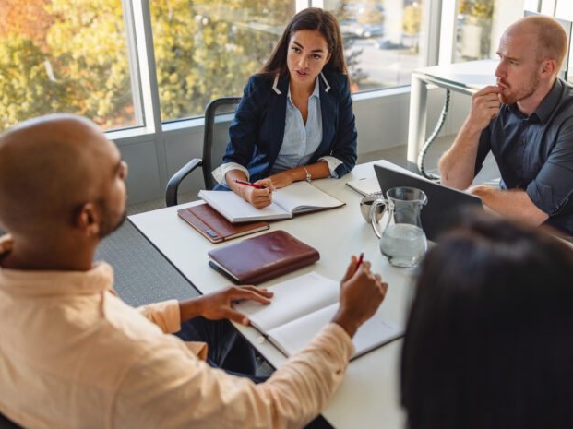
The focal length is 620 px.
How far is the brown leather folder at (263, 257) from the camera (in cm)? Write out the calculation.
Edges: (208, 252), (319, 258)
Actual size ~ 28.7 cm
Size in pixels = sqrt((319 - 208)**2 + (258 - 252)**2) = 111 px
Distance = focal length * actual size / size in pixels = 620 * 28.7 / 111 = 160.3 cm
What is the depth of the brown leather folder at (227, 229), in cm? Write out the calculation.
Edges: (178, 209), (255, 233)
Actual size ~ 23.9 cm
Size in pixels = sqrt((255 - 178)**2 + (233 - 209)**2) = 81 px
Distance = focal length * actual size / size in pixels = 620 * 23.9 / 81 = 182.9 cm
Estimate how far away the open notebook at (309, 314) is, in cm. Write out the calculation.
Edges: (237, 305), (401, 332)
Actual size ~ 36.9 cm
Size in pixels = sqrt((401 - 237)**2 + (332 - 305)**2) = 166 px
Distance = focal length * actual size / size in pixels = 620 * 36.9 / 166 = 137.8 cm
